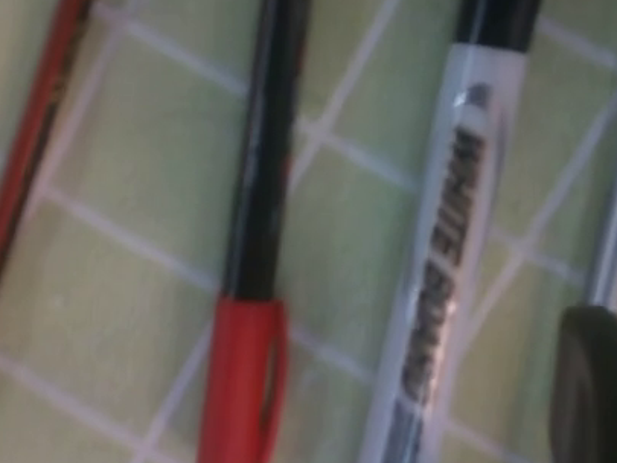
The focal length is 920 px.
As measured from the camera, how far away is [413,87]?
0.18 m

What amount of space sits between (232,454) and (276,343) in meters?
0.03

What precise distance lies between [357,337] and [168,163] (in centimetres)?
5.5

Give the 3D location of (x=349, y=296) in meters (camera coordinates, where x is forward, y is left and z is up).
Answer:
(0.195, -0.009, -0.014)

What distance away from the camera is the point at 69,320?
0.21 metres

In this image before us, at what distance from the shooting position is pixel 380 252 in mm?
192

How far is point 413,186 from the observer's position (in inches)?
7.41

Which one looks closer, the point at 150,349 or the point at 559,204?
the point at 559,204

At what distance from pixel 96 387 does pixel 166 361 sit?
1.8 centimetres

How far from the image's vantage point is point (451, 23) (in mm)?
181

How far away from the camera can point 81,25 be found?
19.0 centimetres

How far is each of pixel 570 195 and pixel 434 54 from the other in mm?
39

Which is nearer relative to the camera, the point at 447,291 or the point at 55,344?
the point at 447,291

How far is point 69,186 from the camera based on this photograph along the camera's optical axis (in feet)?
0.66

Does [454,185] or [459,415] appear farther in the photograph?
[459,415]

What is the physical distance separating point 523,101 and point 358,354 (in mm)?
63

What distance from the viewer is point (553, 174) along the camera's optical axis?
7.20 inches

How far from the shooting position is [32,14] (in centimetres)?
19.5

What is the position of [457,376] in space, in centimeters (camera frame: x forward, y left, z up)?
(19.4, -3.1, -3.0)

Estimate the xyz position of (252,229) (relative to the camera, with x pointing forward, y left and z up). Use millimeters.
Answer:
(186, 11, 0)

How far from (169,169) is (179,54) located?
0.03 meters
